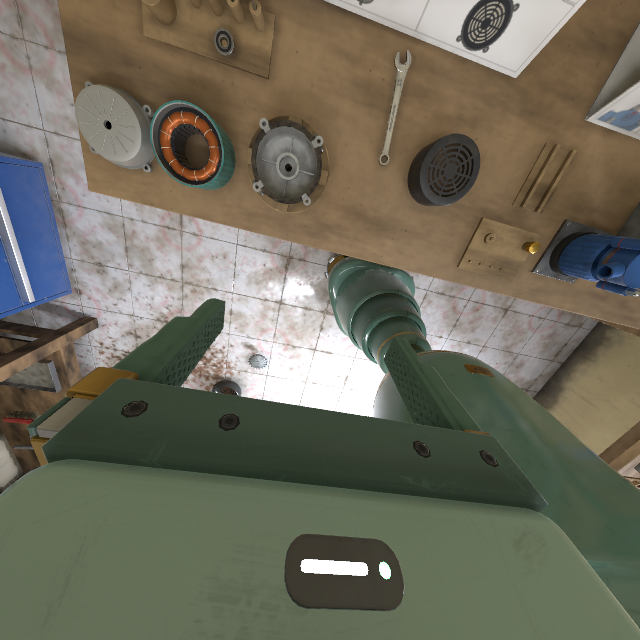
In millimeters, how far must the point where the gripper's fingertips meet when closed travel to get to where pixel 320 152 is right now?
418

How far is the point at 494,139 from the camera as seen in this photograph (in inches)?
18.59

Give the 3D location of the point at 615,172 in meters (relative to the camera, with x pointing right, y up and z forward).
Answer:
(0.654, 0.327, 0.506)

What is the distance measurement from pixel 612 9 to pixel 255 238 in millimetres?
1253

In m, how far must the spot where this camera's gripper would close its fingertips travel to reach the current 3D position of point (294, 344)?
1.477

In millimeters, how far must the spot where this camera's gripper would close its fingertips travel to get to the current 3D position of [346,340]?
1477

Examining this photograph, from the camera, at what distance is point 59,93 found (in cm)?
100.2

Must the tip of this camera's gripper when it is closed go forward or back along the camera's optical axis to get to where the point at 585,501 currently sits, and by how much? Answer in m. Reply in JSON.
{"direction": "forward", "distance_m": 0.123}

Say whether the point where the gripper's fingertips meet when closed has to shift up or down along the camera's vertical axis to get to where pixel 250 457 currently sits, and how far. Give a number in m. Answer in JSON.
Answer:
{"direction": "down", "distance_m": 0.021}

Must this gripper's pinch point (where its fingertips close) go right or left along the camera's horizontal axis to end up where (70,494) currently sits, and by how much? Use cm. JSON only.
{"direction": "left", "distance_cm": 3.3}

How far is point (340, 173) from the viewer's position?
489mm

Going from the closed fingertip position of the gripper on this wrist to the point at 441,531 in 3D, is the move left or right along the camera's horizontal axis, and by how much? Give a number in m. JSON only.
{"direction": "right", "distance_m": 0.030}

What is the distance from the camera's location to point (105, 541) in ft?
0.106

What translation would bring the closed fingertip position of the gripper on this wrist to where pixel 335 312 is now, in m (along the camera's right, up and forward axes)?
(0.090, 0.049, 1.078)

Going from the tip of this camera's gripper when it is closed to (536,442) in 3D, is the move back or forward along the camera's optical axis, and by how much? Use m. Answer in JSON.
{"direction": "forward", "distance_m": 0.188}

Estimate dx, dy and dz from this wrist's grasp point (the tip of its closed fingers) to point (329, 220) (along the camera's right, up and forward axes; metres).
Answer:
(0.028, 0.238, 0.376)

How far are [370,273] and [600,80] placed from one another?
0.717 meters

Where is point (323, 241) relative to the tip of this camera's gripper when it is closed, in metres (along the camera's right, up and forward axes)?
(0.015, 0.196, 0.396)

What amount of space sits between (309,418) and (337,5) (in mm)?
635

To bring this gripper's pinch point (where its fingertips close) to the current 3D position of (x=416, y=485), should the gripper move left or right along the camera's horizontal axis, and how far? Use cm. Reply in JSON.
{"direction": "right", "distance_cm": 2.8}
